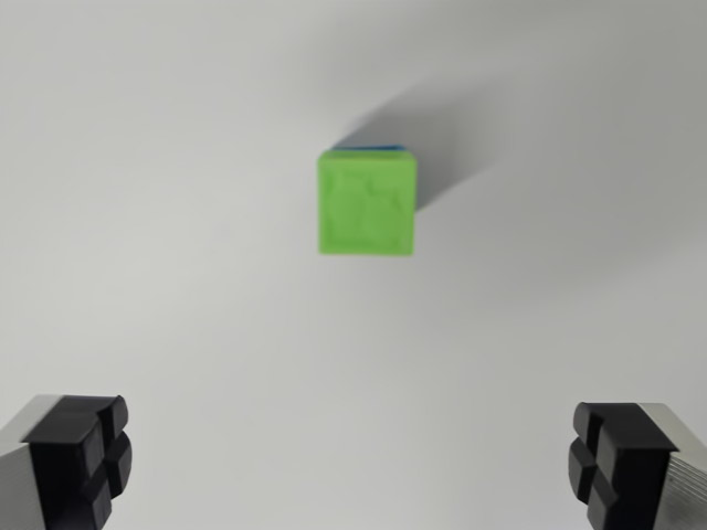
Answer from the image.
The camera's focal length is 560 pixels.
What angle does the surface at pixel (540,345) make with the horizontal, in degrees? 0 degrees.
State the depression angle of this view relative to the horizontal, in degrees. 74 degrees.
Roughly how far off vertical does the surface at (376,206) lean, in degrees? 89 degrees.
